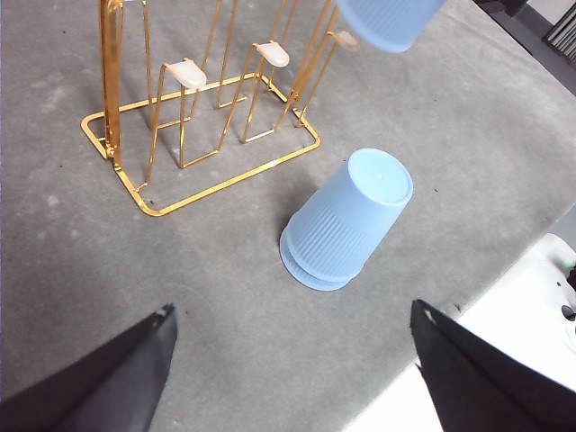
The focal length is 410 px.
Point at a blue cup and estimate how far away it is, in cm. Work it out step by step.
Position in the image: (328, 238)
Edge pixels: (312, 195), (379, 242)
Size in pixels = sqrt((379 - 312)^2 + (242 - 195)^2) = 82 px
True size: about 7.0 cm
Depth = focal length * true size / size in pixels = 410 * 7.0 / 82 = 35.0 cm
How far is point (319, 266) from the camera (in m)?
0.37
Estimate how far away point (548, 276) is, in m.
0.51
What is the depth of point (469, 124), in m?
0.63
